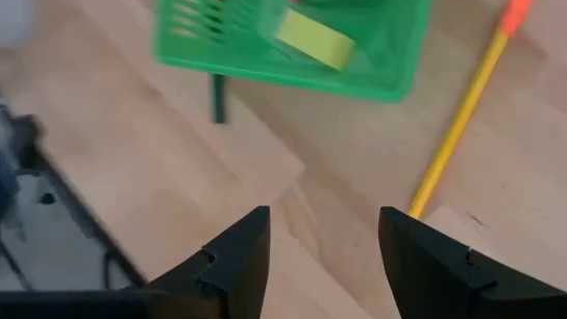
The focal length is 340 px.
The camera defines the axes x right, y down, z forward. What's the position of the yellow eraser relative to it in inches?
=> [0.4, -3.1, 8.4]
